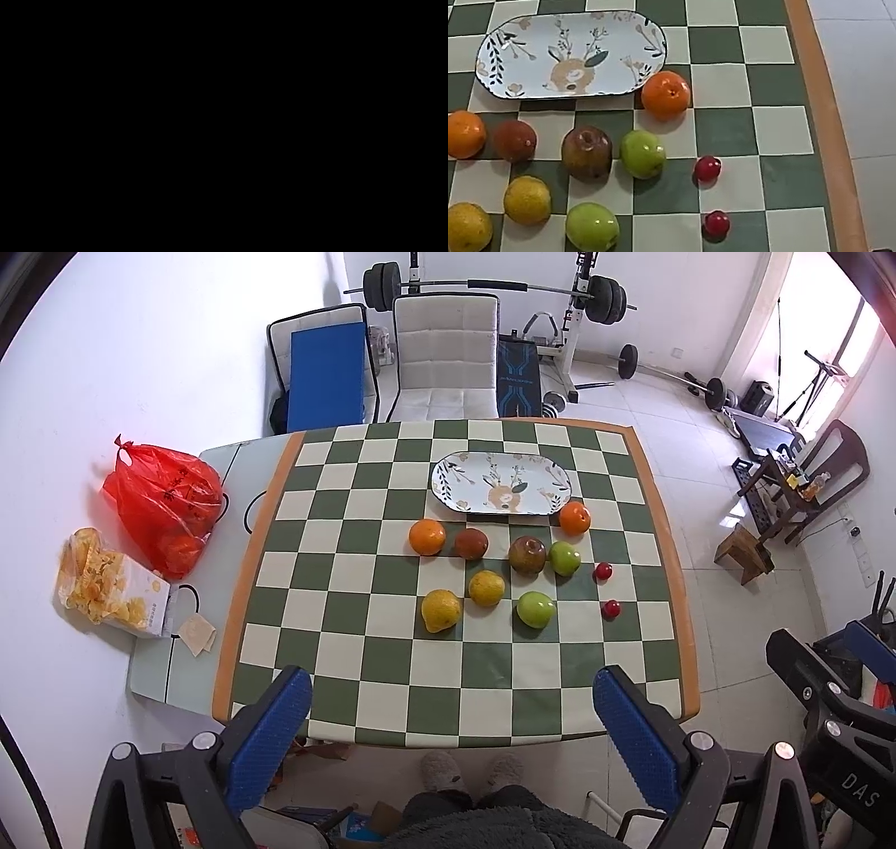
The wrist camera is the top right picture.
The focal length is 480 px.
Operator: Can you estimate how long the oval patterned plate at 571,56 is?
A) 14.7 cm
B) 28.1 cm
C) 7.7 cm
Robot: B)
Operator: Could you estimate how far the oval patterned plate at 571,56 is from the camera?
A) 69.1 cm
B) 35.9 cm
Robot: A)
